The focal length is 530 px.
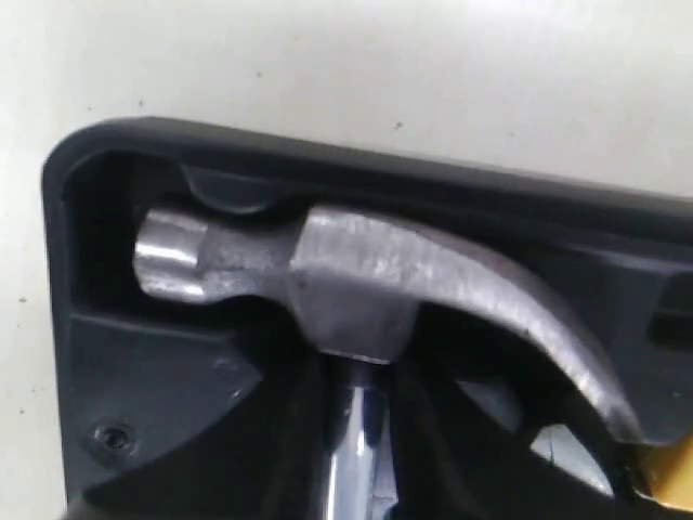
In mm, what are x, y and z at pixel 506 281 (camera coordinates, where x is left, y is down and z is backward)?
(-29, 8, -96)

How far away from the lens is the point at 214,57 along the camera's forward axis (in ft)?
0.372

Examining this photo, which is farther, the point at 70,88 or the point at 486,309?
the point at 70,88

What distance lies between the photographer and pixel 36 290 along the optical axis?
13.9 cm

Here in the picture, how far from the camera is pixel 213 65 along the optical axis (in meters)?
0.114

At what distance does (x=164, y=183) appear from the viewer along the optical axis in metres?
0.108

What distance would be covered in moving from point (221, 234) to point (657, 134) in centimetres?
9.2

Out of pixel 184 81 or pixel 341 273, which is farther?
pixel 184 81

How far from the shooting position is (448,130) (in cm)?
11.5

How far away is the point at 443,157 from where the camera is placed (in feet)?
0.385

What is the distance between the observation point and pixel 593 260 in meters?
0.102

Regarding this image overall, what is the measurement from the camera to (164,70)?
4.54 inches

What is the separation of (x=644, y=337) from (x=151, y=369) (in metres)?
0.104

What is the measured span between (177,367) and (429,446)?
0.217ft

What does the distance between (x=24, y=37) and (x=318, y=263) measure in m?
0.082

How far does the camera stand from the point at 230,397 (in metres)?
0.120

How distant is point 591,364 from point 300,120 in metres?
0.077

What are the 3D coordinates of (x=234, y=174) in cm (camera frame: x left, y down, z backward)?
(2.1, -1.2, -10.0)

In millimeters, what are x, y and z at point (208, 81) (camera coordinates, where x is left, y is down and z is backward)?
(29, -34, -115)
